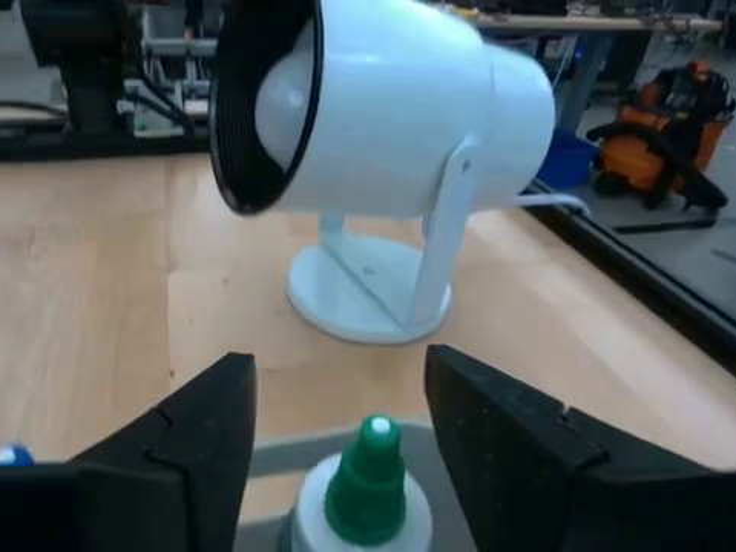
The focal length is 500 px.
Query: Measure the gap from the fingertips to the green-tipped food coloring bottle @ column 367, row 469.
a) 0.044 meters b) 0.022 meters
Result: b
